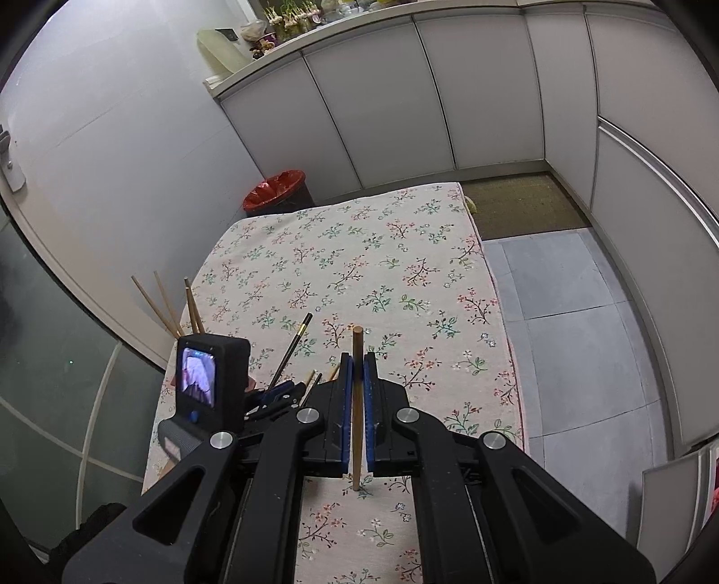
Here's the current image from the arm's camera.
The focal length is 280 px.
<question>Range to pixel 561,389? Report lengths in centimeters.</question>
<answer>47.4</answer>
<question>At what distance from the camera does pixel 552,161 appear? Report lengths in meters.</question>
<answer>0.801</answer>
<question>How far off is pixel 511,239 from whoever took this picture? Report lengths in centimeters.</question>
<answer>78.9</answer>
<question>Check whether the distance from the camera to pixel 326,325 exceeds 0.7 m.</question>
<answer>no</answer>
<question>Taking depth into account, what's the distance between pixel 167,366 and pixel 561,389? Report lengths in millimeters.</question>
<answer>869</answer>
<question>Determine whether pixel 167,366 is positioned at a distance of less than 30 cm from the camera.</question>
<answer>no</answer>
